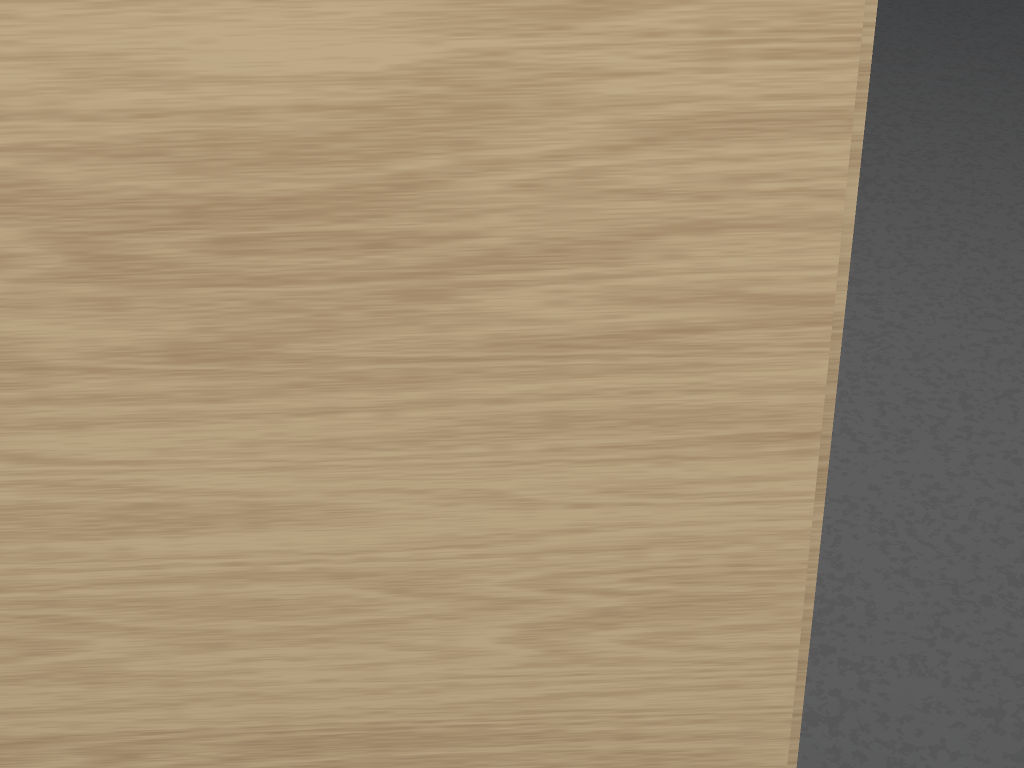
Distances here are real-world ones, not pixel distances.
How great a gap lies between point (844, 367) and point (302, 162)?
0.988 meters

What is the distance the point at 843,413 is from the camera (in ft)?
4.870

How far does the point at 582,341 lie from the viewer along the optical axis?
0.692 meters

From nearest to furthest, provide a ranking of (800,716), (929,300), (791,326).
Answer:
(791,326)
(800,716)
(929,300)

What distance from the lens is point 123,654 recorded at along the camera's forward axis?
76.6cm

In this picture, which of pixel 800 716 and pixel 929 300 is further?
pixel 929 300

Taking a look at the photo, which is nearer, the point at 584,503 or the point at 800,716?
the point at 584,503

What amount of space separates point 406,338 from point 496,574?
127 millimetres

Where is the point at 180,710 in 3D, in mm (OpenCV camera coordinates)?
(-154, 152, 785)

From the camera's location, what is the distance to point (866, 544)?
1320mm

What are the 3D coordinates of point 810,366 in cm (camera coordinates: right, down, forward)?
(12.5, -0.7, 70.4)

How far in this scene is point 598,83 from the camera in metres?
0.635

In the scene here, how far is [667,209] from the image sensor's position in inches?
26.11

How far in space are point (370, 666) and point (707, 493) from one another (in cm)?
17.7

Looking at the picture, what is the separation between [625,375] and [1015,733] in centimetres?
57.6

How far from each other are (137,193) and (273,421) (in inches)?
4.50

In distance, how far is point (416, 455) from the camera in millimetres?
718

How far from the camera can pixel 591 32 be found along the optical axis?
2.048 ft

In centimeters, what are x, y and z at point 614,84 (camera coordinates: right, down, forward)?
(3.9, -11.3, 63.5)

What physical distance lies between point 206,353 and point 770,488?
0.249 meters

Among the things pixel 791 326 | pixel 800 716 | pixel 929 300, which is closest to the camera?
pixel 791 326

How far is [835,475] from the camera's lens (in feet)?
4.599
